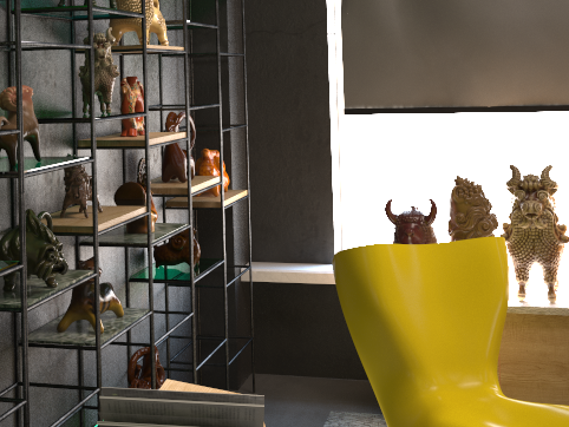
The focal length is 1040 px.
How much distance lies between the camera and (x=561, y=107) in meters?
5.04

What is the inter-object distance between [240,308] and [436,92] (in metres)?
1.42

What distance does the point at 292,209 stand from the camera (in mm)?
5348

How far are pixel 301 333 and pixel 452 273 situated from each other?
157cm

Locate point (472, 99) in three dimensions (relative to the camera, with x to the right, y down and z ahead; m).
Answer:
(0.90, -0.55, 5.11)

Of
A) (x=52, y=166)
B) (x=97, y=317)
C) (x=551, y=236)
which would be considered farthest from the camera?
(x=551, y=236)

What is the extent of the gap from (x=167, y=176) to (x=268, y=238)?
1.23 meters

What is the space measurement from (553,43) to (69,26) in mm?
2478

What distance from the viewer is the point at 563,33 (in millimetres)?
4981

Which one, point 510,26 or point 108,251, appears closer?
point 108,251

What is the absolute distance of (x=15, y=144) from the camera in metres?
2.74

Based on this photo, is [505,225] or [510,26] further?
[510,26]

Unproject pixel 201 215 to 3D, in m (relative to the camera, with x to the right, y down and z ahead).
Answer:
(-0.40, 0.01, 5.14)

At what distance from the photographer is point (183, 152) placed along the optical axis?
4.25 metres

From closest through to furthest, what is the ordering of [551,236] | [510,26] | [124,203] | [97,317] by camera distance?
[97,317], [124,203], [551,236], [510,26]

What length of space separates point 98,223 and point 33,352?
487 mm

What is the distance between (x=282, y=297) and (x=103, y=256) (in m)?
1.67

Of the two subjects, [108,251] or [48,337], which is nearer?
[48,337]

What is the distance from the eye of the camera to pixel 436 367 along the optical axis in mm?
3877

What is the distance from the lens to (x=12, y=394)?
125 inches

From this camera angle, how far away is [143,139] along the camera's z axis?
3574 mm

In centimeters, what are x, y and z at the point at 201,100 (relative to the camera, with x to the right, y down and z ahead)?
(-40, -54, 506)

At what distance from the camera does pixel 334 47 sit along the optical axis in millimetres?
5415
